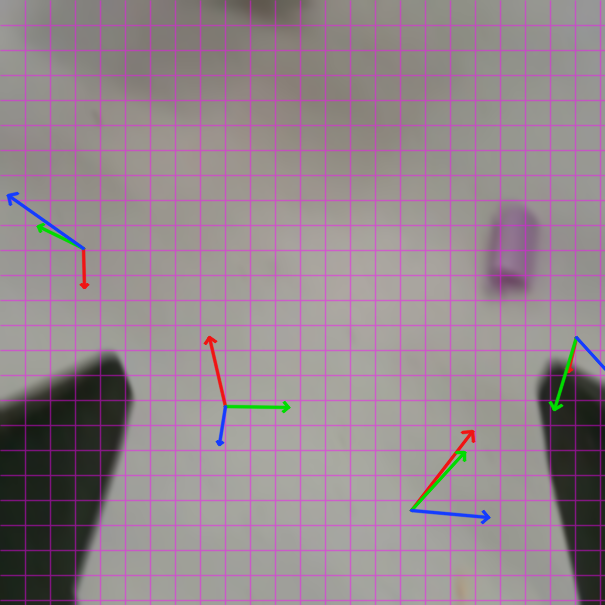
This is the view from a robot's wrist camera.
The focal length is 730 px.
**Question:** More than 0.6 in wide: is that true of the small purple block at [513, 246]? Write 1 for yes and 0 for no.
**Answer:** 1

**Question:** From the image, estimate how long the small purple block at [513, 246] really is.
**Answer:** Probably 1.7 in.

